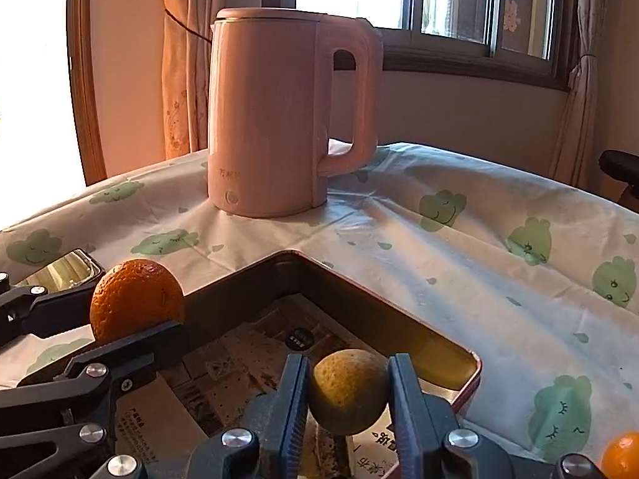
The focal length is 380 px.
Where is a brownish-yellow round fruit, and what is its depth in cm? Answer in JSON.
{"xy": [348, 388], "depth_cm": 10.4}
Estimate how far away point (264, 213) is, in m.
0.388
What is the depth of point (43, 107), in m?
0.721
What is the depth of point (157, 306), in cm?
13.8
